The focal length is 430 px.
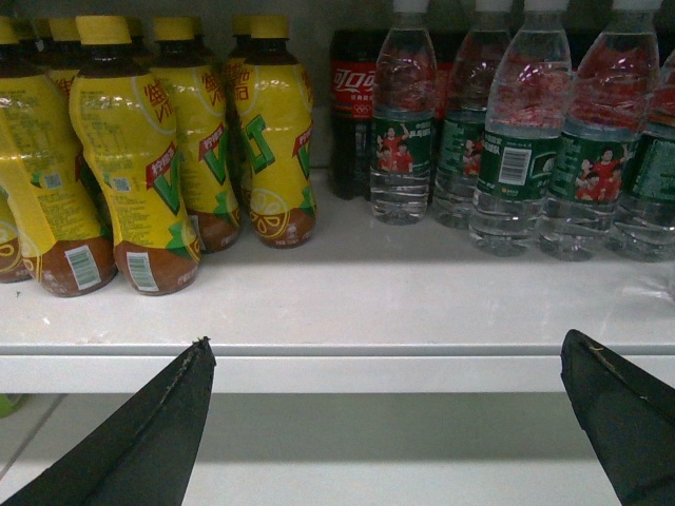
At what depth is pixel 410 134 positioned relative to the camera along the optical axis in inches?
16.44

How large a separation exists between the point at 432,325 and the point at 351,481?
26.1 centimetres

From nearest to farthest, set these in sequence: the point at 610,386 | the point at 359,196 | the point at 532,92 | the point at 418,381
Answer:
the point at 610,386 → the point at 418,381 → the point at 532,92 → the point at 359,196

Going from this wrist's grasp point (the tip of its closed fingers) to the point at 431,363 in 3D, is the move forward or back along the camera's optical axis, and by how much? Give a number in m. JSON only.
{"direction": "forward", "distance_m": 0.203}

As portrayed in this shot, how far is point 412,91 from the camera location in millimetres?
401

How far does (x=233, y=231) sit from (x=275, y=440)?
27.8 centimetres

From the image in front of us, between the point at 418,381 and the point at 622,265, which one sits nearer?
the point at 418,381

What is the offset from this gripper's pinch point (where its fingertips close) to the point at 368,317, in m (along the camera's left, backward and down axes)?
(-0.009, -0.236, 0.021)

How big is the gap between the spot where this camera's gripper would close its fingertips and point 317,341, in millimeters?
217

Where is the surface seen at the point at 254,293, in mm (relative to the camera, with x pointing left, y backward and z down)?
(77, -359, 26)

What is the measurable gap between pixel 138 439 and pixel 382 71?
40.3 cm

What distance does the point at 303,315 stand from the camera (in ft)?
1.102

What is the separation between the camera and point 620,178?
362mm

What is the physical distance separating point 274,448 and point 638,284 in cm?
43.1

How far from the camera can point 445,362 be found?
30.3 cm

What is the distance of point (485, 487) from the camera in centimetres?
47.5

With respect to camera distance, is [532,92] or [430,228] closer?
[532,92]

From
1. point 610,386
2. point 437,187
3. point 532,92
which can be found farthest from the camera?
point 437,187

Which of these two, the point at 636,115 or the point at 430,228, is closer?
the point at 636,115

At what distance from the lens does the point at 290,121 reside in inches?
14.15

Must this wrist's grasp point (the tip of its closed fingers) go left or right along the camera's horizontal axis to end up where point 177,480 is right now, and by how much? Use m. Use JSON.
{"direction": "left", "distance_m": 0.042}

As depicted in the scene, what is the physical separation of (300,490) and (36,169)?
404 millimetres

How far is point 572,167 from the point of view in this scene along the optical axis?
366 millimetres

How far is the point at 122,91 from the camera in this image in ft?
0.903

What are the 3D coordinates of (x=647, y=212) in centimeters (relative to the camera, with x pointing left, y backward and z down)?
(-27.4, -38.1, -4.6)

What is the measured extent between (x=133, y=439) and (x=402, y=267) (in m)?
0.344

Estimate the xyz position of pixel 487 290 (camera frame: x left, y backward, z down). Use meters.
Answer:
(-0.123, -0.367, 0.024)
